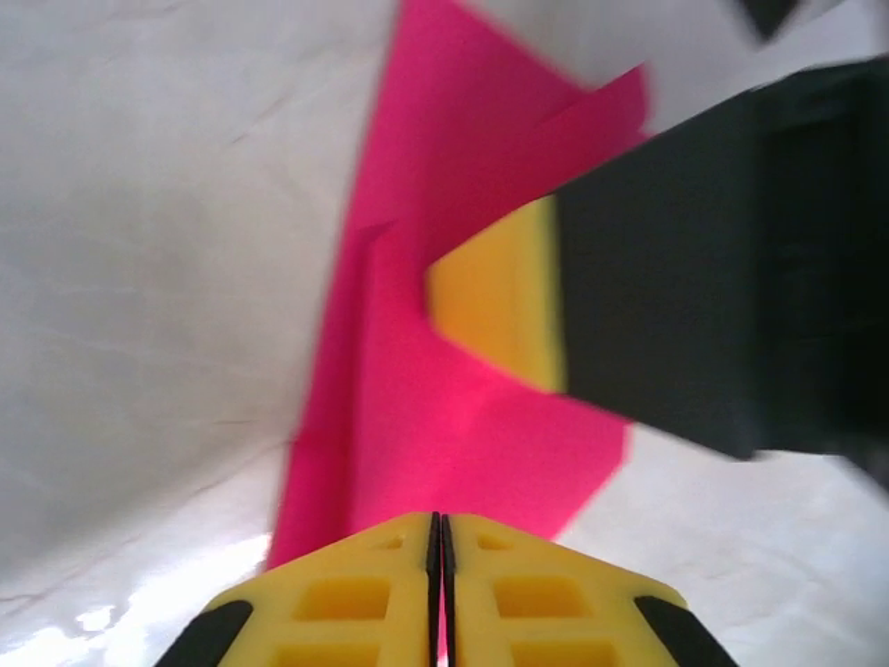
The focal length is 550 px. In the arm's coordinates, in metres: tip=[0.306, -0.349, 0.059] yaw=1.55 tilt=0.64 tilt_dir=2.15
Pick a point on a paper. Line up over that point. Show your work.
Paper: at (411, 427)
Spot straight below the gripper: (352, 473)
Gap right in the image ≈ 0.015 m
Gap up in the image ≈ 0.008 m
Image right, in the arm's axes = (cos(yaw), sin(yaw)) = (cos(1.55), sin(1.55)) = (0.021, 1.000)
Image up, in the arm's axes = (-sin(yaw), cos(yaw)) = (-1.000, 0.021)
Move = gap right × image right + gap up × image up = 0.015 × (0.021, 1.000) + 0.008 × (-1.000, 0.021) = (-0.008, 0.015) m
Target = tip + move = (0.306, -0.349) + (-0.008, 0.015) = (0.298, -0.334) m
Distance to move = √((-0.008)² + 0.015²) = 0.017 m
Lined up to begin with (within 0.02 m)? 0.017 < 0.02, so yes
